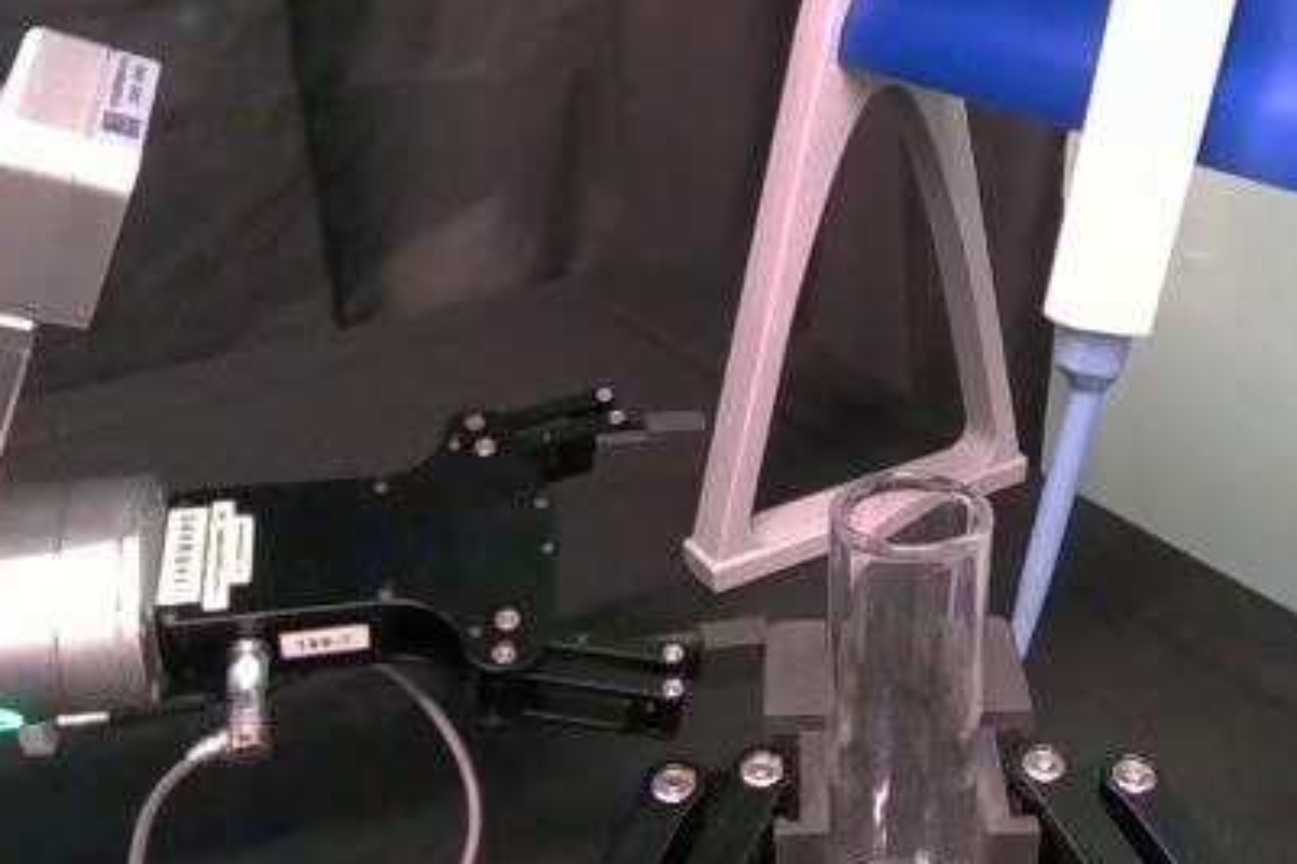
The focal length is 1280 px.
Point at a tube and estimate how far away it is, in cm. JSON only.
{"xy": [936, 587], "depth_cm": 13.5}
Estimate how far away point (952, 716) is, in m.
0.14
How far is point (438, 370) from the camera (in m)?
0.71
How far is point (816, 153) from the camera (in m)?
0.48
